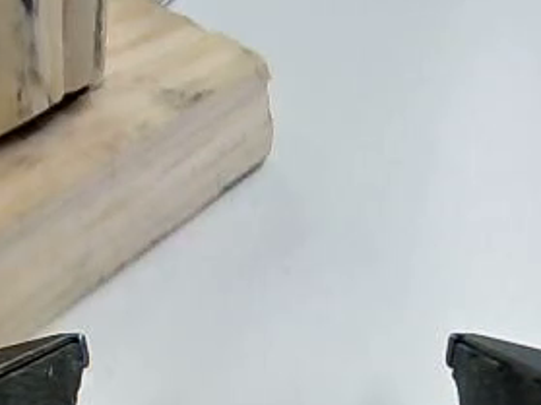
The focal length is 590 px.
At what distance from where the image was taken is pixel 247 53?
0.16m

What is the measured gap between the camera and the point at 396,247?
0.15m

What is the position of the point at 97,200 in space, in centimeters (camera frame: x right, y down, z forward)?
(-3.7, 0.0, 13.0)

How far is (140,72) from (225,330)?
0.07 m

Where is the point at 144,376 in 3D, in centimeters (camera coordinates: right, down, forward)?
(-2.6, 3.5, 11.5)

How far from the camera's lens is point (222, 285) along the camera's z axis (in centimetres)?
13.6

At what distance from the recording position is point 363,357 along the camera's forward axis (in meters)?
0.12

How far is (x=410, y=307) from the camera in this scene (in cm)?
13.4

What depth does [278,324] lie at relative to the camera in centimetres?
12.8

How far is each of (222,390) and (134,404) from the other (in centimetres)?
1.7

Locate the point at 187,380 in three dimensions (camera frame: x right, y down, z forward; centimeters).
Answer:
(-1.7, 3.6, 11.6)

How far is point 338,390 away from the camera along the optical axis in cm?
11.6

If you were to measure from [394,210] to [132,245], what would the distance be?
68 mm

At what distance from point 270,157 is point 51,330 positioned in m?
0.08

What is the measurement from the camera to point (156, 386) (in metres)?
0.11

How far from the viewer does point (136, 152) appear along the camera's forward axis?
135mm

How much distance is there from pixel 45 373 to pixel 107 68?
0.286 ft
